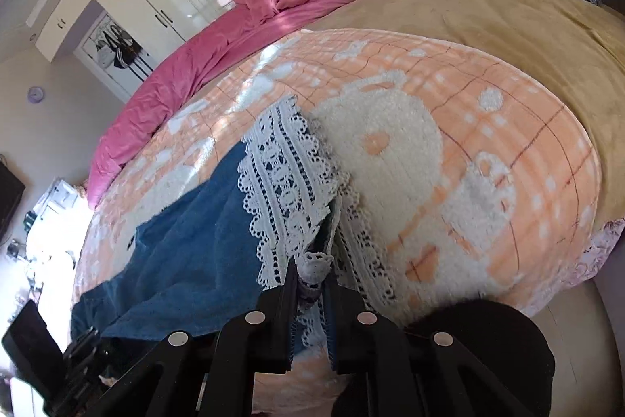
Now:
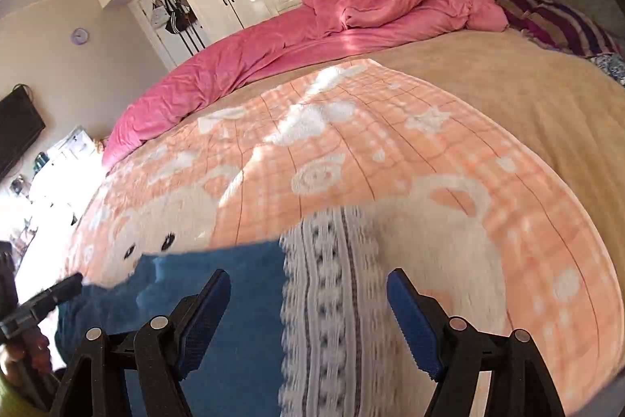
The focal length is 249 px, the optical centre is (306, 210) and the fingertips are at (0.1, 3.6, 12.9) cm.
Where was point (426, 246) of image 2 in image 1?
[358, 114]
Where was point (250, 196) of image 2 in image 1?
[223, 148]
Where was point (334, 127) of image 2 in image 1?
[279, 81]
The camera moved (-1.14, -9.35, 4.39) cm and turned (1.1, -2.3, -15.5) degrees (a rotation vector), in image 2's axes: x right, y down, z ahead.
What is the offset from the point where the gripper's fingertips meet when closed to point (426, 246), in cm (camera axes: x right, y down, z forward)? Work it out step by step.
In image 1: (358, 114)
Lens distortion: too large to triangulate
Depth by eye ~ 17.0 cm
Right of the camera ~ 8.9 cm
Down from the camera ~ 2.6 cm
Offset = (right, down, depth) - fingertips = (8.9, 2.6, 17.0) - (0.1, 3.6, 12.9) = (8.8, -1.0, 4.1) cm
Between the fingers? no
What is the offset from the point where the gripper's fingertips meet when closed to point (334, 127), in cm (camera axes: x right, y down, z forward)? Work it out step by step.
In image 1: (279, 81)
Lens distortion: too large to triangulate
Depth by eye ~ 33.4 cm
Right of the camera ~ 3.9 cm
Down from the camera ~ -11.7 cm
Offset = (right, down, depth) - fingertips = (3.9, -11.7, 33.4) - (0.1, 3.6, 12.9) = (3.8, -15.3, 20.5) cm
Between the fingers? no
